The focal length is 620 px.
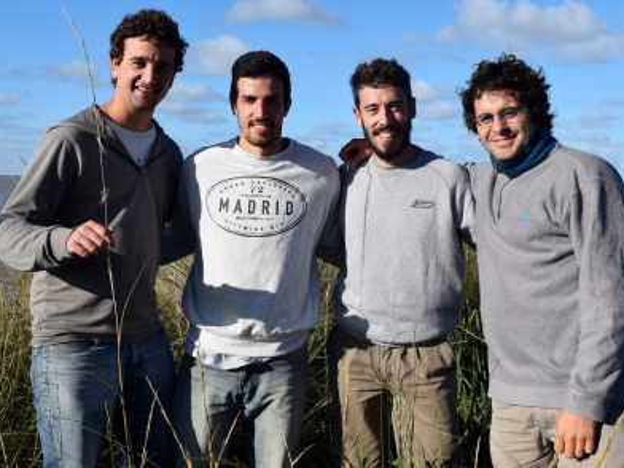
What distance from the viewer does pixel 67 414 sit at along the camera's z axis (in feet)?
7.44

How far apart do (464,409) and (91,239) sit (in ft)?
7.85

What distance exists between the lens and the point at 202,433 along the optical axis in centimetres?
246

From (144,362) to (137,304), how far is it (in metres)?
0.24

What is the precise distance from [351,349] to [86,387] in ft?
3.47

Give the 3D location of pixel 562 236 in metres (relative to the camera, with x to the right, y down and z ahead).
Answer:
(0.80, 0.01, 1.99)

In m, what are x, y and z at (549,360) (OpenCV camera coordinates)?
(0.78, 0.41, 2.03)

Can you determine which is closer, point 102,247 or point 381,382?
point 102,247

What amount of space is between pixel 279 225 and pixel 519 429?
1144 mm

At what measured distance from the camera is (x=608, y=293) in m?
1.86

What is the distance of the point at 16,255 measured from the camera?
82.2 inches

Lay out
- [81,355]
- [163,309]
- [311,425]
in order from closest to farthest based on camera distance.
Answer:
[81,355], [311,425], [163,309]

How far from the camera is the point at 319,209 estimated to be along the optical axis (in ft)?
8.45

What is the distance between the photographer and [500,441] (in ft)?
7.09

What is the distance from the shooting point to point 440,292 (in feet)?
8.25

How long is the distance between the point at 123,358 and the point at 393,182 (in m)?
1.30

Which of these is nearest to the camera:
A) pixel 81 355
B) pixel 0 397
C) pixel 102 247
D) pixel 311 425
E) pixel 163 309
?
pixel 102 247

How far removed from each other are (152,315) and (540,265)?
4.89 feet

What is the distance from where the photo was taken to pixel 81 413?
228 cm

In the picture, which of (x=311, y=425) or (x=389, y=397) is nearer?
(x=389, y=397)

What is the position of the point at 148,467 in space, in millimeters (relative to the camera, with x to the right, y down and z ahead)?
(-684, 977, 2583)

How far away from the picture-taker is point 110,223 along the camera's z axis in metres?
2.35

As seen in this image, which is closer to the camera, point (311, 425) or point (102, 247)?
point (102, 247)
